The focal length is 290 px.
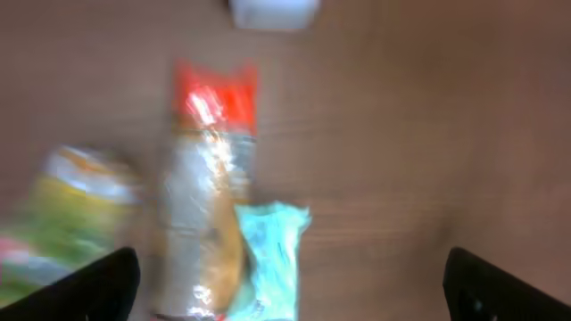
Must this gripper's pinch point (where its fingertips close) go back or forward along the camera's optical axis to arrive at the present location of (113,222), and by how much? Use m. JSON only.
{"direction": "forward", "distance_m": 0.145}

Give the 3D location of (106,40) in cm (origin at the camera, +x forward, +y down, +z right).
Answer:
(28.1, -11.8, -17.7)

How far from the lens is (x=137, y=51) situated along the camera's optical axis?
0.290 meters

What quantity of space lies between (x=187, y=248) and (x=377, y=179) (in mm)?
256

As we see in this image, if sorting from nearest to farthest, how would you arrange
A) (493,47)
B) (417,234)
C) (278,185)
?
(278,185), (417,234), (493,47)

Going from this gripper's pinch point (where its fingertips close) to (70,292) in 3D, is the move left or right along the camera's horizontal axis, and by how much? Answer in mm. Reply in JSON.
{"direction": "left", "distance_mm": 50}

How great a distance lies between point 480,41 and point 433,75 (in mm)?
131

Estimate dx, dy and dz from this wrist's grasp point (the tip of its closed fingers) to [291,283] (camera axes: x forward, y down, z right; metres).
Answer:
(0.220, 0.099, 0.005)

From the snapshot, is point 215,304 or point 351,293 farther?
point 351,293

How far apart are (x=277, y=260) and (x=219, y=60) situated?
22.7 centimetres

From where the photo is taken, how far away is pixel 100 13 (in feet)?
0.916

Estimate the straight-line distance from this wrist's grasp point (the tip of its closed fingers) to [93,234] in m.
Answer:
0.208

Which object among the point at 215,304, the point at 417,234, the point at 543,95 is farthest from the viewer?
the point at 543,95

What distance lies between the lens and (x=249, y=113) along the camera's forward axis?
11.76 inches

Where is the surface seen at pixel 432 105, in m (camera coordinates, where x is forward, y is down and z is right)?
(0.436, -0.084, 0.219)

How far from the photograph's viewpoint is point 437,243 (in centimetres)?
43.4

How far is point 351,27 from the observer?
1.267 ft

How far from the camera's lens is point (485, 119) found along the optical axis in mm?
480

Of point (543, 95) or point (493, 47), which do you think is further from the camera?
point (543, 95)

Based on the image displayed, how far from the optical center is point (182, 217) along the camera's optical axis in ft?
0.895

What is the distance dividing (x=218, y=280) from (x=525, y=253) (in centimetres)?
54.8

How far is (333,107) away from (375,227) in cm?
17.1

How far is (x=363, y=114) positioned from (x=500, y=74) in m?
0.303

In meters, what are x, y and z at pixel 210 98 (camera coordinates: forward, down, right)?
(0.279, -0.061, -0.074)

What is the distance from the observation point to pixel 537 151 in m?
0.531

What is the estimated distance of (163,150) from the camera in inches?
11.71

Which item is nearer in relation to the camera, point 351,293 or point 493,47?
point 351,293
